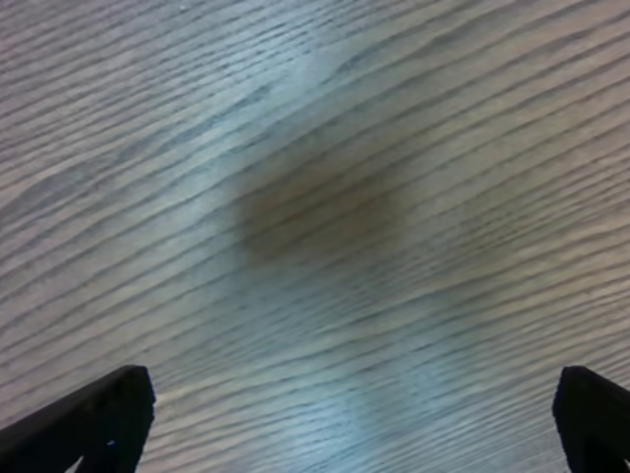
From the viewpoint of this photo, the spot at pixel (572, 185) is 0.202 metres away.
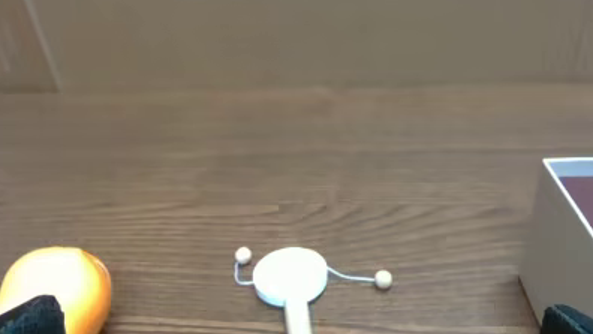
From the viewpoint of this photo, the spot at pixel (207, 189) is 0.438 metres away.
